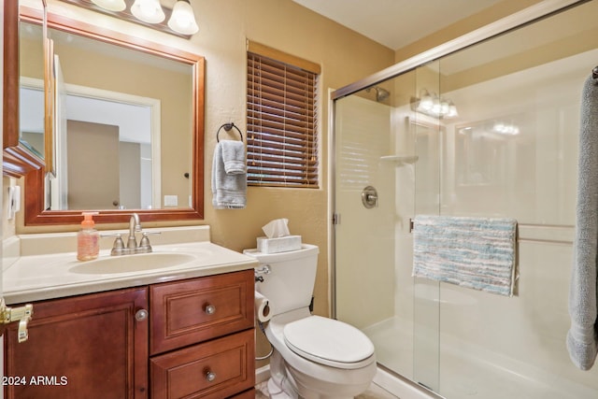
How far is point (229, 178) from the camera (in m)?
1.499
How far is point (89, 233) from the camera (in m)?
1.111
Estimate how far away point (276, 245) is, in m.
1.591
